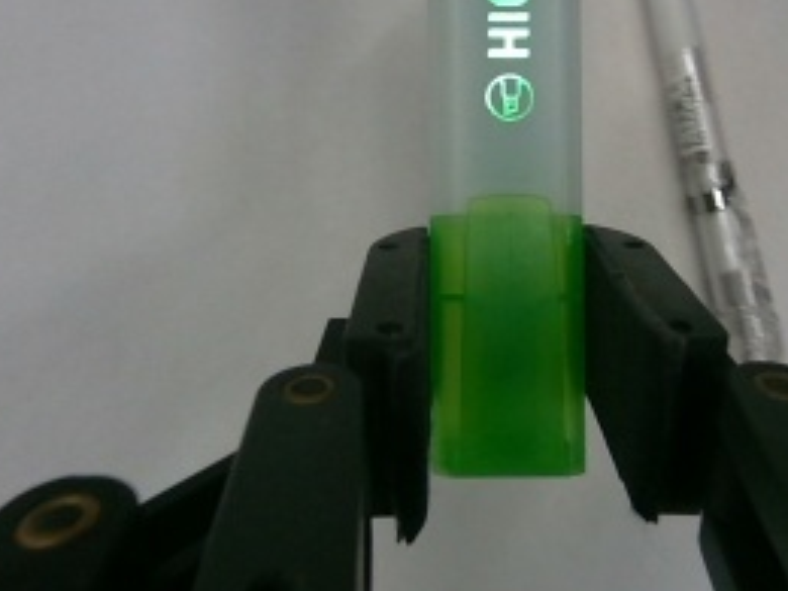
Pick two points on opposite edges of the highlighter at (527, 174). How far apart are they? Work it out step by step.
Physical size ≈ 1.9 cm
Opposite edges: (439, 176), (581, 174)
Size in pixels = √((581 − 439)² + (176 − 174)²) = 142 px
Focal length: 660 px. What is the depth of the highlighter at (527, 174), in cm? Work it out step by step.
Distance = focal length × physical size / size in pixels = 660 × 1.9 / 142 = 8.8 cm
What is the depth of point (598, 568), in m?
0.160
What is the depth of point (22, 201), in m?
0.139
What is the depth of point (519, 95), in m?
0.086
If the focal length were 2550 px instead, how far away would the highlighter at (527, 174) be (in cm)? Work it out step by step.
Distance = focal length × physical size / size in pixels = 2550 × 1.9 / 142 = 34.1 cm
